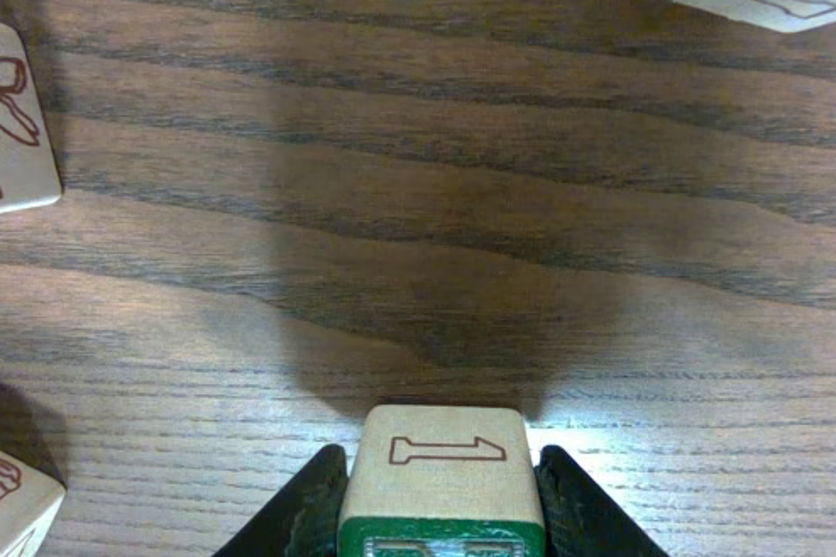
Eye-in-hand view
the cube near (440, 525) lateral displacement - Right: 2 millimetres.
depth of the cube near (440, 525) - 75 millimetres.
